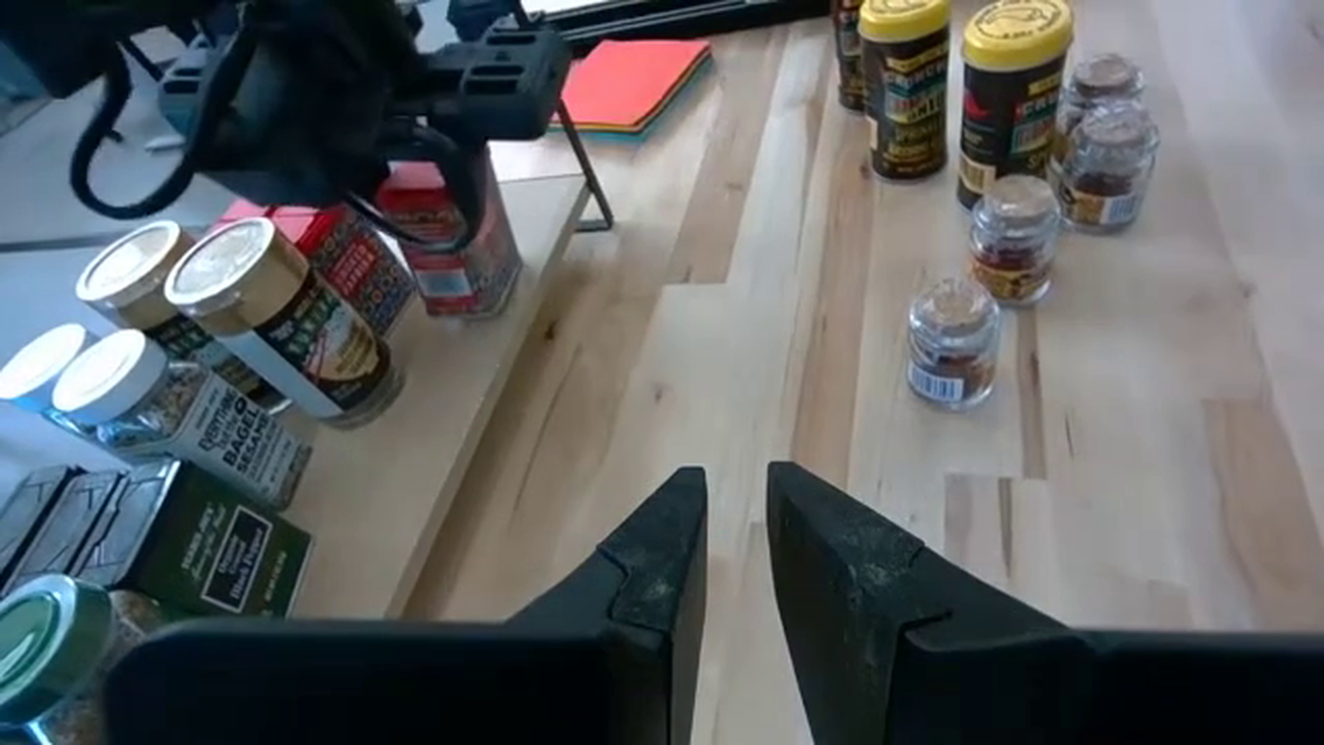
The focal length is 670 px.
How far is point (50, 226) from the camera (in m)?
3.11
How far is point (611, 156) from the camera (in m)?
0.56
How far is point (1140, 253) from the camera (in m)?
0.35
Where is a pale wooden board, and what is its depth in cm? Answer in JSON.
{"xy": [387, 466], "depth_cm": 35.7}
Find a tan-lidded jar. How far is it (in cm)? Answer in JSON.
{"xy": [245, 286], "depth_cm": 30.3}
